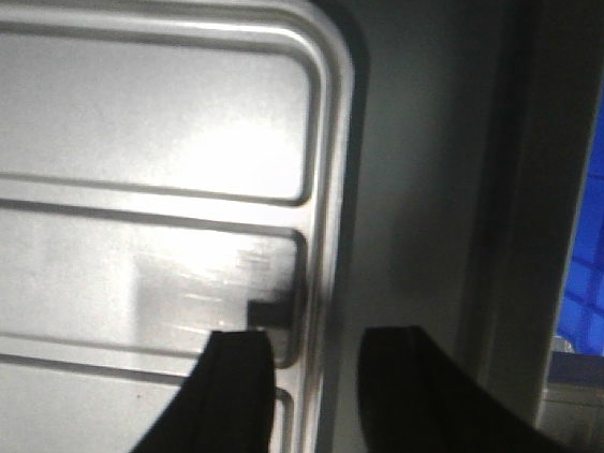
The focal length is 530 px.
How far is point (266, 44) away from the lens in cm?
13.1

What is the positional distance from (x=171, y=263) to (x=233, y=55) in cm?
5.7

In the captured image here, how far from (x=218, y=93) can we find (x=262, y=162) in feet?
0.066

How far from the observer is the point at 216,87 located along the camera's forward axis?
134mm

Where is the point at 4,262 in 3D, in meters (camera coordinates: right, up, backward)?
(-0.083, -0.010, -0.151)

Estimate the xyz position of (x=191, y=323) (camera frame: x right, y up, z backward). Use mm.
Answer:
(-31, -27, -149)

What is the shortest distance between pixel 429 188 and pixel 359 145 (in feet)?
0.071

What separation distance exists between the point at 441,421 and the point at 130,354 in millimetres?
102

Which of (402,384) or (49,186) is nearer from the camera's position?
(402,384)

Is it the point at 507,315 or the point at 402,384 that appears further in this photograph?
the point at 507,315

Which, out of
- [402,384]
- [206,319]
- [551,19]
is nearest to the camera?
[402,384]

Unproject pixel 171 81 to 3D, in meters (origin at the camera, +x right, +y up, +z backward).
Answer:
(-0.033, 0.037, -0.135)

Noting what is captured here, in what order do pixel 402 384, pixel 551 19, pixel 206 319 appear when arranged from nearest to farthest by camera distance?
pixel 402 384 → pixel 551 19 → pixel 206 319

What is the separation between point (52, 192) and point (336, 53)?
8.4cm

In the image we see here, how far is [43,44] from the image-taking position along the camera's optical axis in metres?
0.136

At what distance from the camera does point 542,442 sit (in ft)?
0.240

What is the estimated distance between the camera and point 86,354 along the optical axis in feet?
0.511

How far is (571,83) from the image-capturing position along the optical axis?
12.2 cm

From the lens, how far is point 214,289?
146 millimetres

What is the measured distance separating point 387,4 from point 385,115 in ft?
0.086

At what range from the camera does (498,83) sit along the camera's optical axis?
13.2cm

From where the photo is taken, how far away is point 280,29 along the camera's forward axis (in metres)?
0.130
